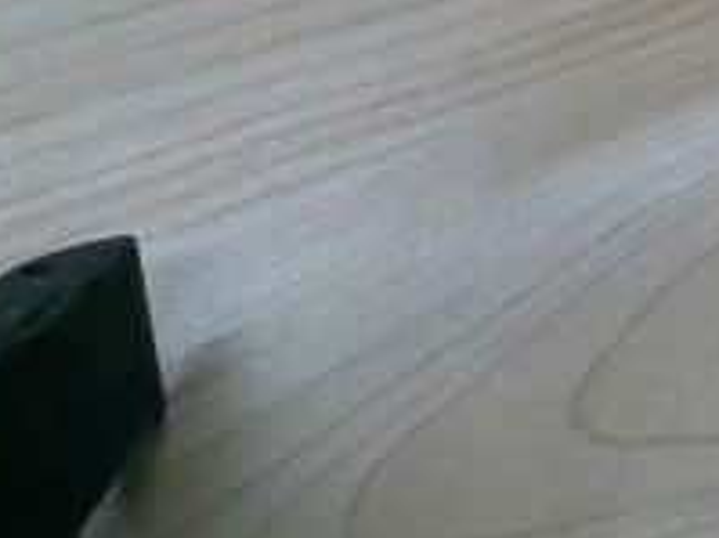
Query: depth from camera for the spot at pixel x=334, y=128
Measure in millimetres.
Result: 114 mm
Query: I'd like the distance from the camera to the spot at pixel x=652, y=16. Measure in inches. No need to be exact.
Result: 5 in
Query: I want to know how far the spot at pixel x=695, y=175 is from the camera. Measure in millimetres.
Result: 104 mm
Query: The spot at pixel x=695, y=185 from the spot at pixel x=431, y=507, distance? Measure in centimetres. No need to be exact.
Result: 6 cm
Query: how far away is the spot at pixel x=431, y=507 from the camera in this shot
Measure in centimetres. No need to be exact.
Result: 9 cm
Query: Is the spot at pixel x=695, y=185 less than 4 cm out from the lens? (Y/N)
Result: N
